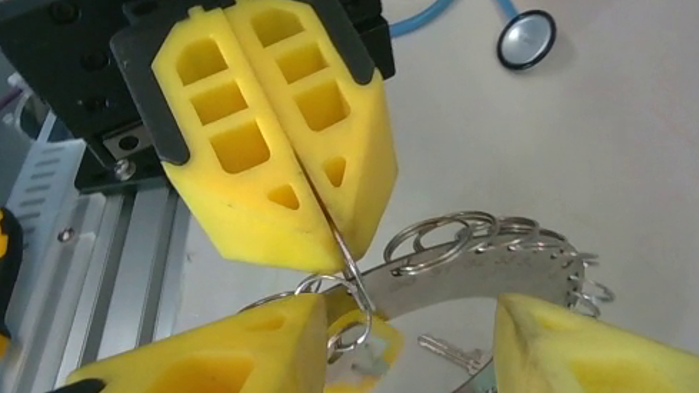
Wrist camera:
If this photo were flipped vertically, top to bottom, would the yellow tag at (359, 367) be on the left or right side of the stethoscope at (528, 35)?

Left

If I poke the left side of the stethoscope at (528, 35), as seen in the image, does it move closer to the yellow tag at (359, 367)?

No

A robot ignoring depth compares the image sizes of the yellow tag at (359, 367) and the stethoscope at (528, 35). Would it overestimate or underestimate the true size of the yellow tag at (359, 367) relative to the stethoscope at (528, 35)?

Overestimate

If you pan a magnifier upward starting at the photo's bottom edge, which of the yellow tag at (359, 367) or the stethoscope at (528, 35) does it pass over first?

The yellow tag

